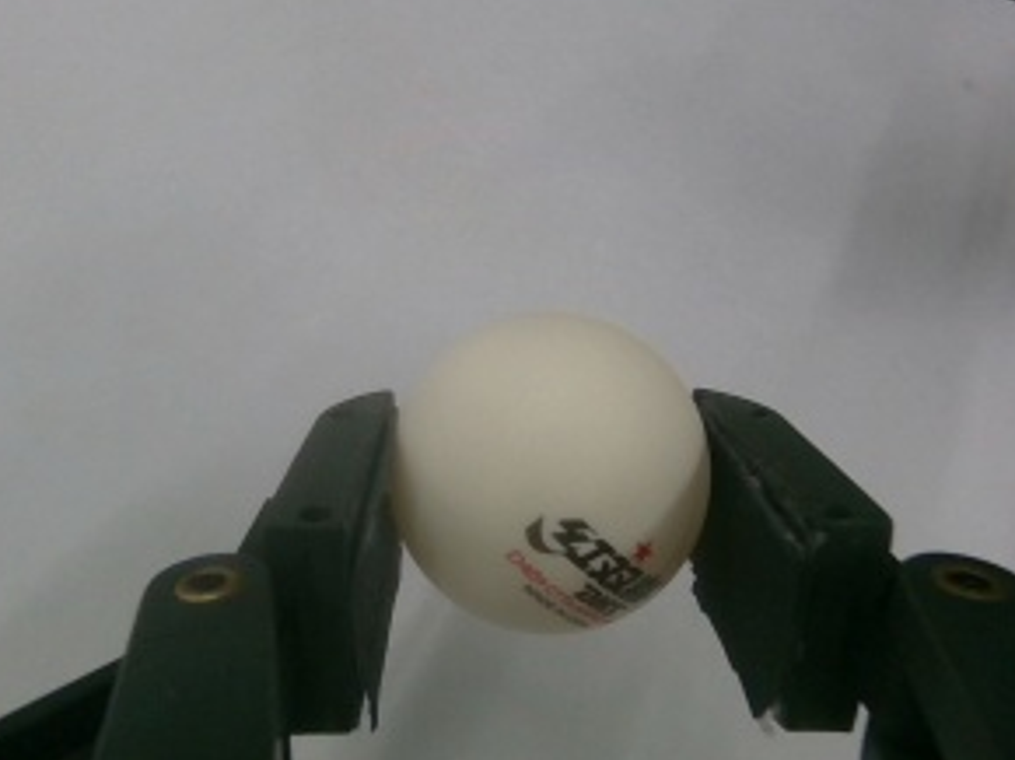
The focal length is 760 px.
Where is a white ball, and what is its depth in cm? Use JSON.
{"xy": [547, 464], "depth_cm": 6.9}
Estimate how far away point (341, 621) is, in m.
0.070
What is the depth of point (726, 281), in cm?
21.3
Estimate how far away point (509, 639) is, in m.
0.149
